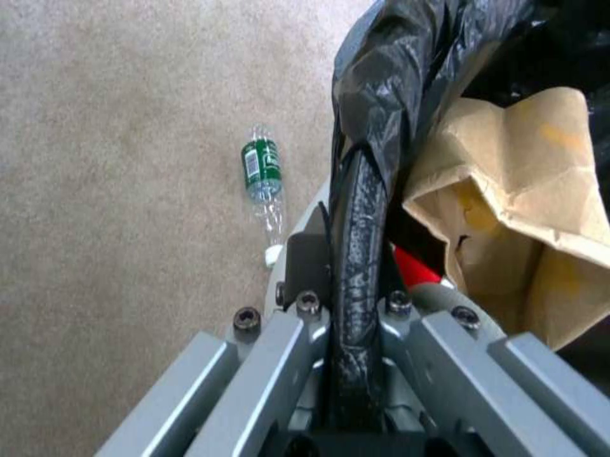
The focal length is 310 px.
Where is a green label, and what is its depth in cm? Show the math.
Pixel: (259, 154)
Edges: (243, 165), (278, 159)
Size in pixels = √((278 - 243)² + (165 - 159)²) = 36 px
Real size ≈ 5.6 cm
Distance from the camera = focal length × real size / size in pixels = 310 × 5.6 / 36 = 48.2 cm
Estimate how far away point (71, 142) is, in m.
0.432
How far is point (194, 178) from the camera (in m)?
0.493
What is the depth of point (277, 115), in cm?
61.0
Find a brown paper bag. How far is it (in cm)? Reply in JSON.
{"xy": [502, 181], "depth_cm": 12.7}
